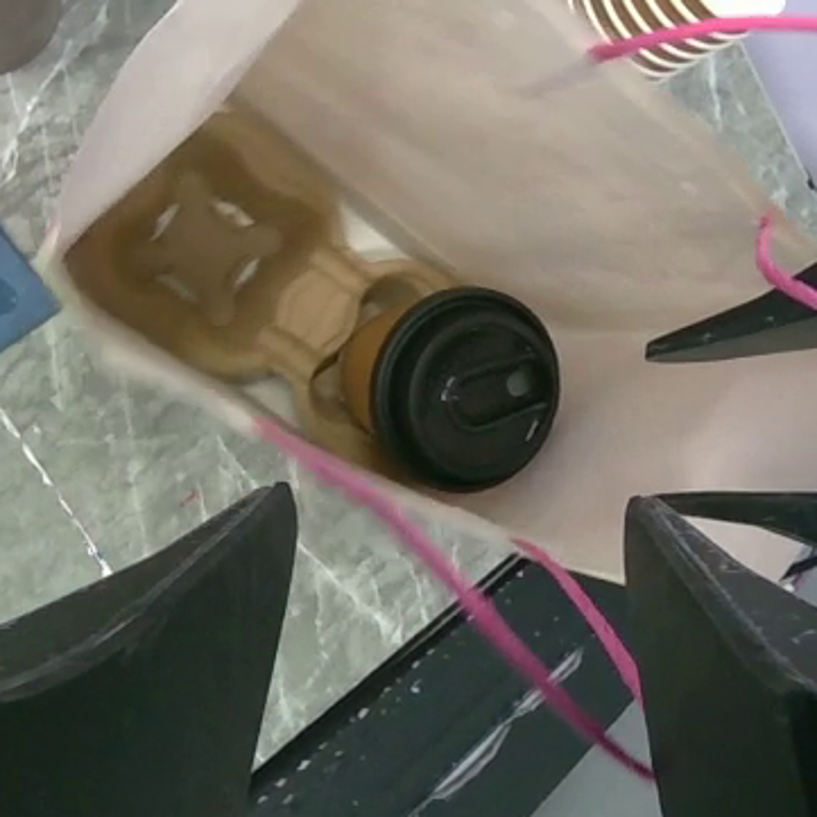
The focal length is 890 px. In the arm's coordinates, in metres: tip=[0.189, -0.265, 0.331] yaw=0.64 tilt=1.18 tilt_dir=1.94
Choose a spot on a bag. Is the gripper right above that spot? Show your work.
Bag: at (247, 109)
Going straight down, the gripper lands at: (109, 562)
Offset right in the image ≈ 0.026 m
Offset up in the image ≈ 0.204 m
Image right, in the arm's axes = (cos(yaw), sin(yaw)) = (cos(0.64), sin(0.64)) = (0.802, 0.597)
Image up, in the arm's axes = (-sin(yaw), cos(yaw)) = (-0.597, 0.802)
Move = offset right × image right + offset up × image up = 0.026 × (0.802, 0.597) + 0.204 × (-0.597, 0.802) = (-0.101, 0.179) m
Target = tip + move = (0.189, -0.265) + (-0.101, 0.179) = (0.088, -0.086) m
Distance to move = √((-0.101)² + 0.179²) = 0.206 m
Lined up (within 0.02 m)? 0.206 ≥ 0.02, so no
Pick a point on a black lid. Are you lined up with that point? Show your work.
Black lid: at (467, 374)
Going straight down, the gripper lands at: (109, 562)
Offset right in the image ≈ 0.109 m
Offset up in the image ≈ 0.077 m
Image right, in the arm's axes = (cos(yaw), sin(yaw)) = (cos(0.64), sin(0.64)) = (0.802, 0.597)
Image up, in the arm's axes = (-sin(yaw), cos(yaw)) = (-0.597, 0.802)
Move = offset right × image right + offset up × image up = 0.109 × (0.802, 0.597) + 0.077 × (-0.597, 0.802) = (0.041, 0.127) m
Target = tip + move = (0.189, -0.265) + (0.041, 0.127) = (0.230, -0.138) m
Distance to move = √(0.041² + 0.127²) = 0.133 m
Lined up (within 0.02 m)? 0.133 ≥ 0.02, so no
